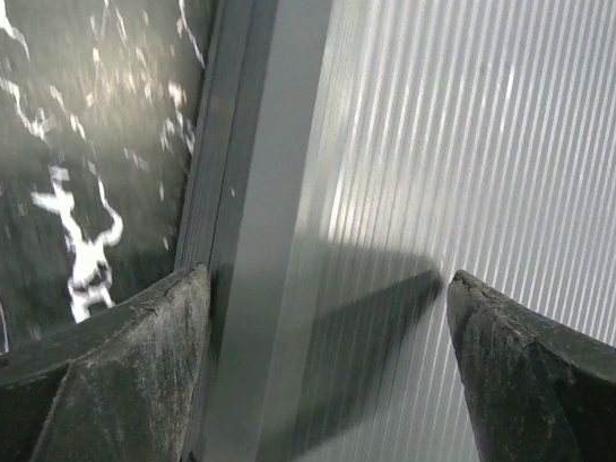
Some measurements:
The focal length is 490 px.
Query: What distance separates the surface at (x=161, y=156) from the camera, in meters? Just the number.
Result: 0.205
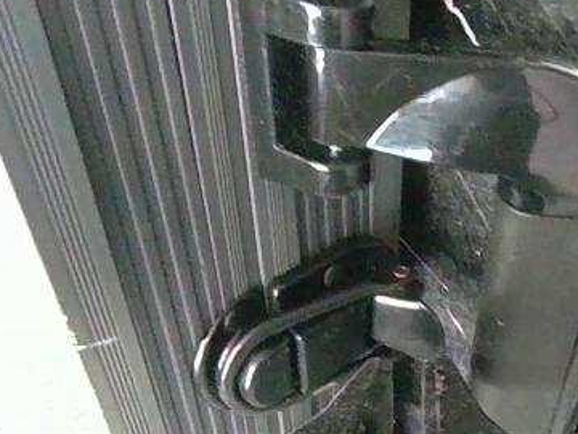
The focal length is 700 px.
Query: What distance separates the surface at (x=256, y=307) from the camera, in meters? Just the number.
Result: 0.147
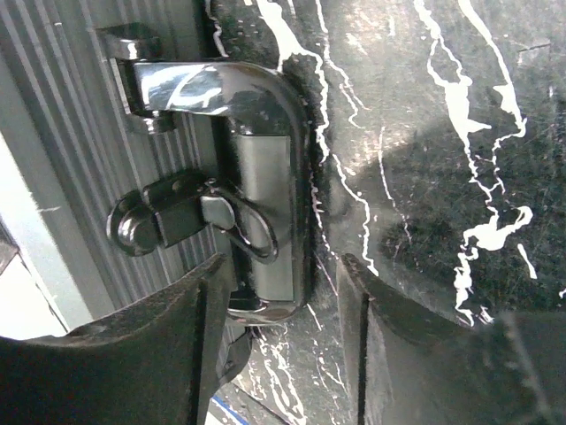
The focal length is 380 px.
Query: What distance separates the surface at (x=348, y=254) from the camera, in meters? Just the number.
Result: 0.148
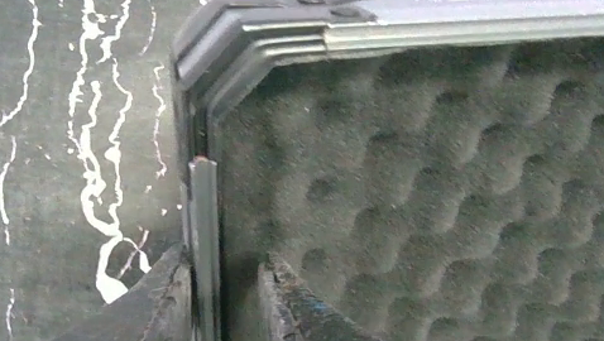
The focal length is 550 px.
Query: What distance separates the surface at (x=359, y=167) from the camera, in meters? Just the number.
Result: 0.141
